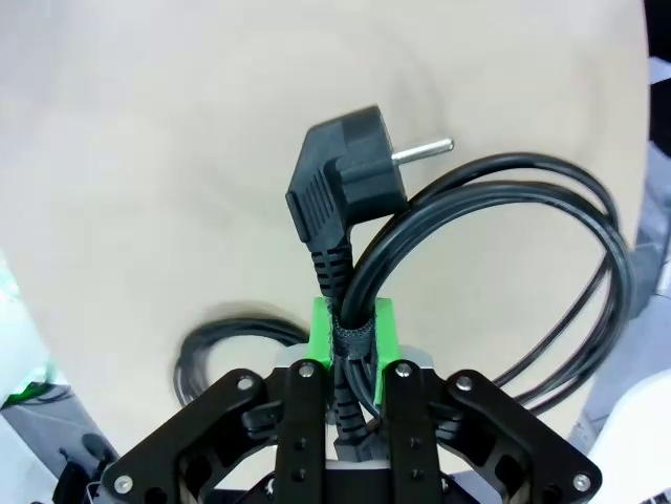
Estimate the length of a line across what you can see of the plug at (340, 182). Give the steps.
Actual size: about 3.4 cm
Edge pixels: (300, 153), (385, 216)
Size in the image = sqrt((385 - 300)^2 + (216 - 153)^2) = 106 px
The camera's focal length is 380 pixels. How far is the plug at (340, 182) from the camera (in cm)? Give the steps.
Distance from the camera = focal length * actual size / size in the image = 380 * 3.4 / 106 = 12.2 cm
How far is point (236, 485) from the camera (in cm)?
42.3
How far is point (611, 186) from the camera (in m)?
0.24
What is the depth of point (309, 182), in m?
0.12
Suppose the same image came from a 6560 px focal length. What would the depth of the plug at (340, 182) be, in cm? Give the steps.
Distance from the camera = focal length * actual size / size in the image = 6560 * 3.4 / 106 = 210.4 cm
